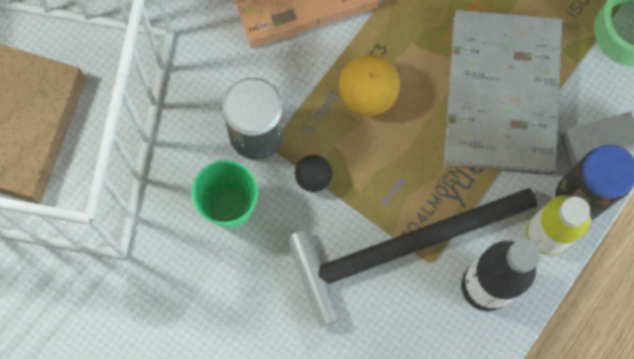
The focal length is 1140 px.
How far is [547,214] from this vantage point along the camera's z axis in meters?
1.244

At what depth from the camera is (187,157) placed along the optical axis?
4.455 feet

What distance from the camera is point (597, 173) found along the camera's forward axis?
1.214 m

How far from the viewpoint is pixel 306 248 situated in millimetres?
1309

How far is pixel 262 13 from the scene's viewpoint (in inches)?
53.84

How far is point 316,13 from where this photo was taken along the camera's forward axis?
4.490 ft

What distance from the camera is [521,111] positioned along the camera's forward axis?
135.2 cm

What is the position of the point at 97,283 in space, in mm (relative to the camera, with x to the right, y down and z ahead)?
(-256, 121, 1322)

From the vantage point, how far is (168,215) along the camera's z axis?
1342 millimetres

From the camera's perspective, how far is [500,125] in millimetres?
1348
